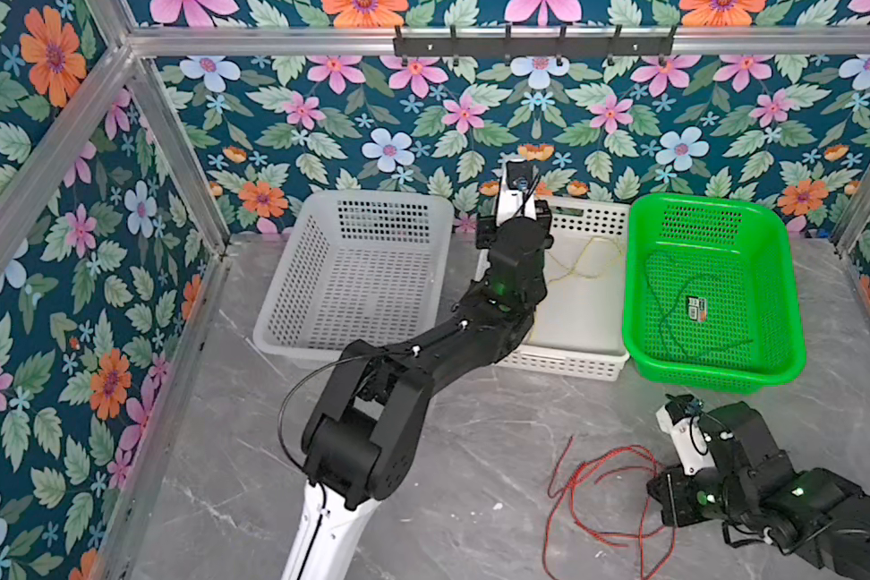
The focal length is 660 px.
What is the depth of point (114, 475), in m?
0.956
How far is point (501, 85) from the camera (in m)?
1.024
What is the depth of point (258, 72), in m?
0.995
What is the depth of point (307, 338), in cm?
106.8
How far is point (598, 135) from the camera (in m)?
1.097
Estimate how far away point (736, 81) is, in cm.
102.0
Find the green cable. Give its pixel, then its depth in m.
(665, 319), 1.094 m
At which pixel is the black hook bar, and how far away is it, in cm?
(561, 45), 93.2 cm
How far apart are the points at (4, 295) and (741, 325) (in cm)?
103.0
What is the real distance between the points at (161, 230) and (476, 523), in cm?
70.2
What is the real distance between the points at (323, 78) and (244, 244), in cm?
38.7
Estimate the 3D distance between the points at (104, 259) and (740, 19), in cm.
97.0
